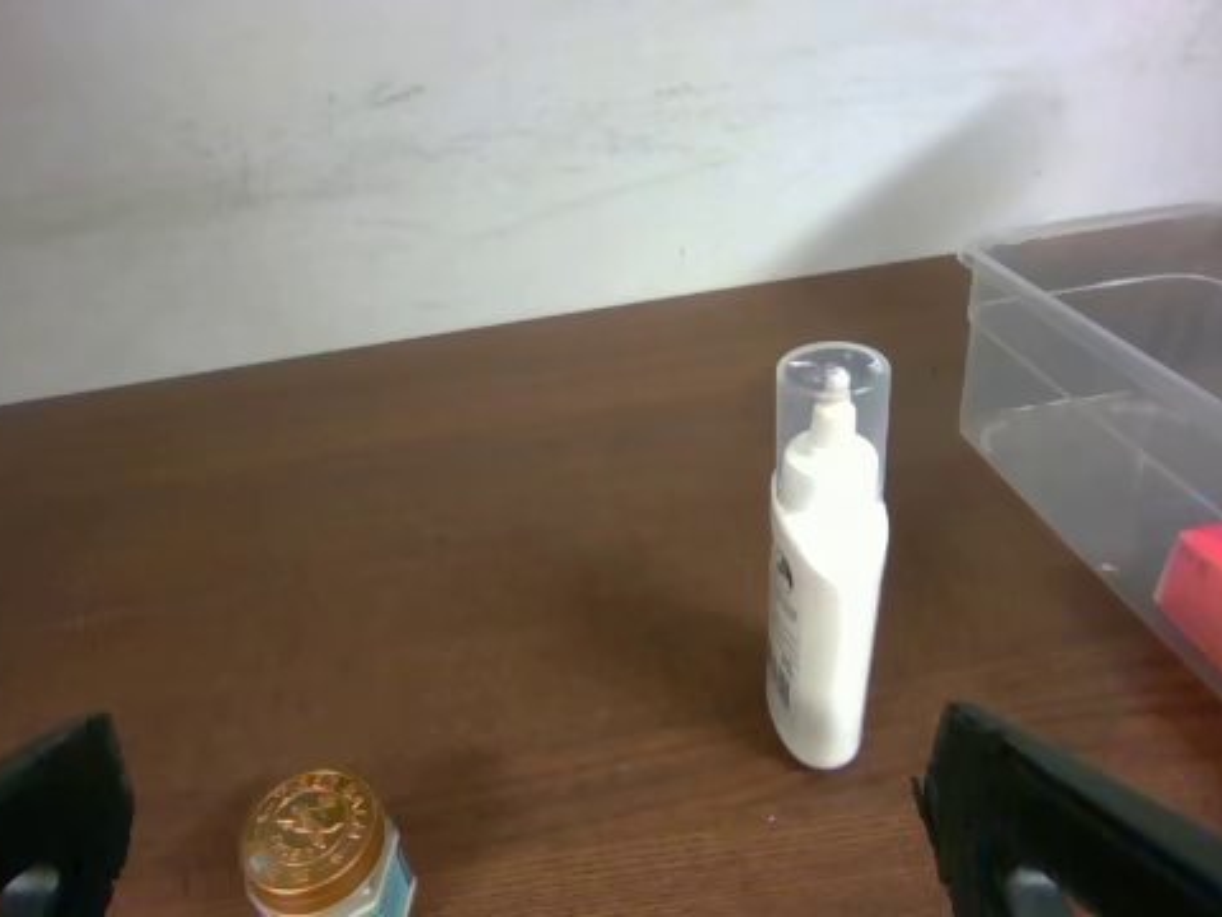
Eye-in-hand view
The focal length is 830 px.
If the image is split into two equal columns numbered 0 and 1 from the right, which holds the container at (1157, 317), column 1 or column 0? column 0
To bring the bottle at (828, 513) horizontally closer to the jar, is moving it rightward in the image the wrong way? yes
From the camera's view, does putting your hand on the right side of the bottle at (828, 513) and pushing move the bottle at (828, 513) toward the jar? yes
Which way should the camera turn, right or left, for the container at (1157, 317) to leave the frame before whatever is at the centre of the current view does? left
